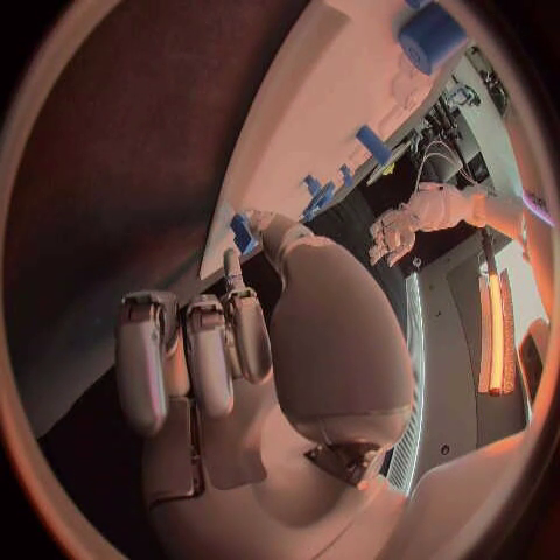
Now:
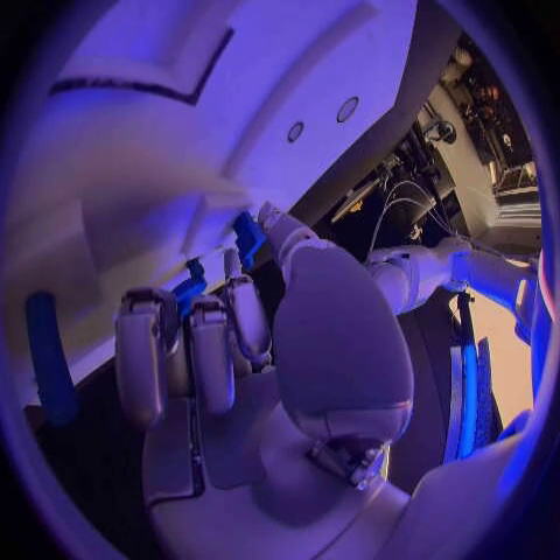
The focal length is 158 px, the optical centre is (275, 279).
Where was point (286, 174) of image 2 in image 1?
[387, 131]
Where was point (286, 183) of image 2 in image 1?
[383, 136]
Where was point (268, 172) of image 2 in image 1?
[386, 128]
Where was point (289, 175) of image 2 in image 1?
[386, 132]
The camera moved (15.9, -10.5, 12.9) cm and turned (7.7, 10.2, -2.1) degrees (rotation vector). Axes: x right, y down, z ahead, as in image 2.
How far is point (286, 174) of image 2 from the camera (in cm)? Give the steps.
In image 1: (387, 131)
Lens distortion: too large to triangulate
Depth ≈ 12.3 cm
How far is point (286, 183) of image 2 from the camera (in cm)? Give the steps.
In image 1: (383, 136)
Lens distortion: too large to triangulate
Depth ≈ 13.9 cm
